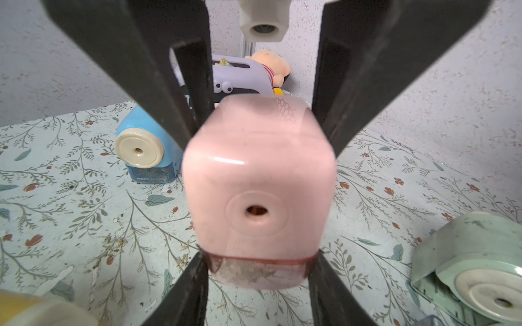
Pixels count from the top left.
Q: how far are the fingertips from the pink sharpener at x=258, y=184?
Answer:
approx 6.0 centimetres
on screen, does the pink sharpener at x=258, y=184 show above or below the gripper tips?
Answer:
above
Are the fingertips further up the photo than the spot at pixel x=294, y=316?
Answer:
yes
